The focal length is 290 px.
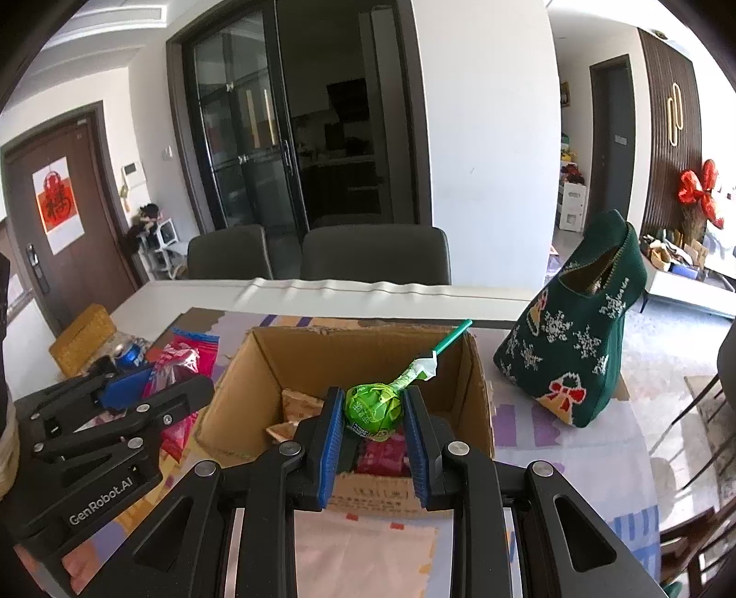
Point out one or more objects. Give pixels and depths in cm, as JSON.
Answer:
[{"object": "green knitted bag", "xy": [586, 332], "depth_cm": 24.1}, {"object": "tan packet", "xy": [295, 406], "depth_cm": 31.8}, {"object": "green-wrapped lollipop", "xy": [374, 409], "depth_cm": 10.2}]

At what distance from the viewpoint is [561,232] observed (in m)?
2.68

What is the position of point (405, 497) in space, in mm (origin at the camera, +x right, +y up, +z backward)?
(26, -143, -169)

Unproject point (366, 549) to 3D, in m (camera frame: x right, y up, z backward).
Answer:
(-0.003, -0.253, -0.207)

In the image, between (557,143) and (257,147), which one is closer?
(557,143)

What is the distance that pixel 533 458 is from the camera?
10.27 inches

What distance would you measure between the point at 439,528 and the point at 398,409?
9.05 inches

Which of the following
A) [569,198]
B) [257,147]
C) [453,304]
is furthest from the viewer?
[569,198]

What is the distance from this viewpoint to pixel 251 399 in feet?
0.91

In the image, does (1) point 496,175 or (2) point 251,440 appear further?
(1) point 496,175

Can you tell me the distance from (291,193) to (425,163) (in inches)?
30.12

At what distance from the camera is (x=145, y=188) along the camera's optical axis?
159.9 cm

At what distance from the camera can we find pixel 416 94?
3.154 feet

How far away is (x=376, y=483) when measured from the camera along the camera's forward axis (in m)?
0.15

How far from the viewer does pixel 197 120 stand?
133.9cm

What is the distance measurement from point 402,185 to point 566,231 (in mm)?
2552

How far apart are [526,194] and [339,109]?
254.8 cm

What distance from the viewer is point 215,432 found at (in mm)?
204
